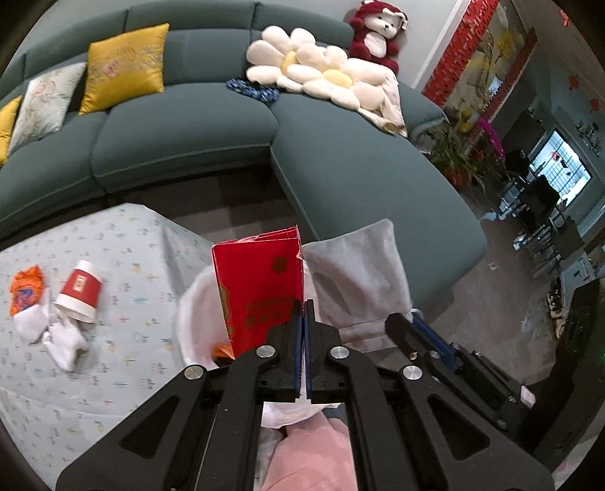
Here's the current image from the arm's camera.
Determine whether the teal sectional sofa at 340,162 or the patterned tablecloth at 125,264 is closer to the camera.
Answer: The patterned tablecloth.
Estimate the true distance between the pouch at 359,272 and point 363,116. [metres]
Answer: 1.038 metres.
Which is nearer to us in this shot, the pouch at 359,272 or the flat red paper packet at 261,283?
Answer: The flat red paper packet.
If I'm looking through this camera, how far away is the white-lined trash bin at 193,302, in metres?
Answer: 0.277 metres.
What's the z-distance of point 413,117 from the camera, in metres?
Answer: 1.046 metres.
